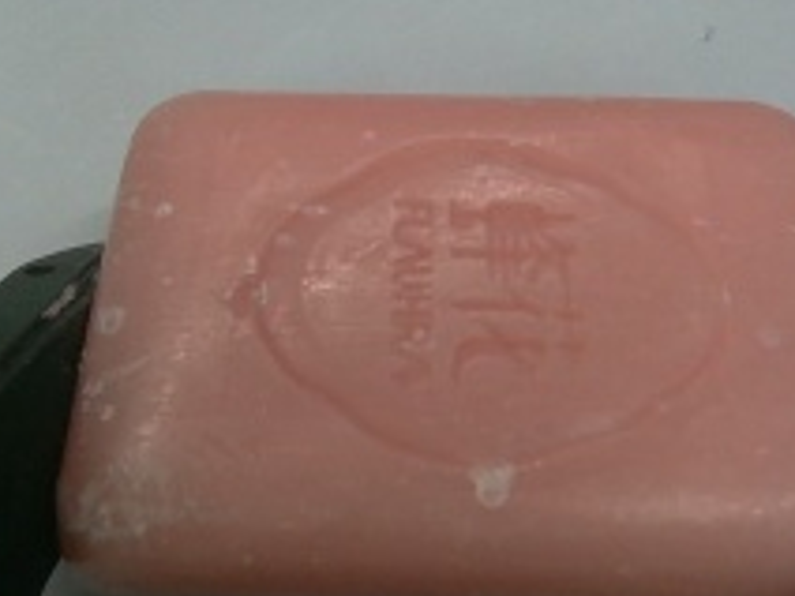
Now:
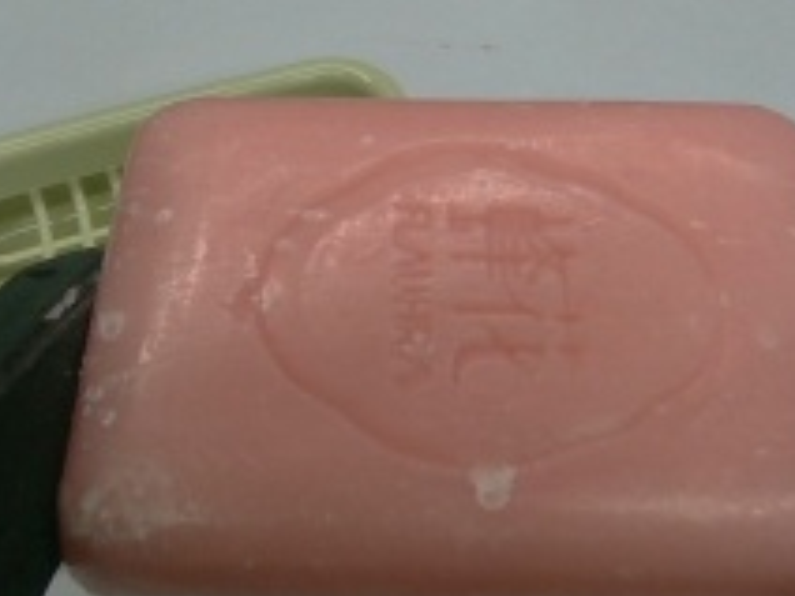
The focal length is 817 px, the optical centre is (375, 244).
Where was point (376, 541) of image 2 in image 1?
moved
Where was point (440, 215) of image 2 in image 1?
moved
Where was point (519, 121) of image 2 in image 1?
moved
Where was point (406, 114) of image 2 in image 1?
moved
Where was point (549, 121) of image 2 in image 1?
moved
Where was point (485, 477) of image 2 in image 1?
moved
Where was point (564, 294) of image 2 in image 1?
moved
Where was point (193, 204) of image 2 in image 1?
moved
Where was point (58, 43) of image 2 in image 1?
out of view
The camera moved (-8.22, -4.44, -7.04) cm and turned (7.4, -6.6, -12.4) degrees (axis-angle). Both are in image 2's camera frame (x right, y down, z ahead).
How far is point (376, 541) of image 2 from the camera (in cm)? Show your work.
Match in image 1: it moved, so can't triangulate
Estimated depth ≈ 6.7 cm
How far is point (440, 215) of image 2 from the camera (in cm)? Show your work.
Match in image 1: it moved, so can't triangulate
Estimated depth ≈ 8.0 cm
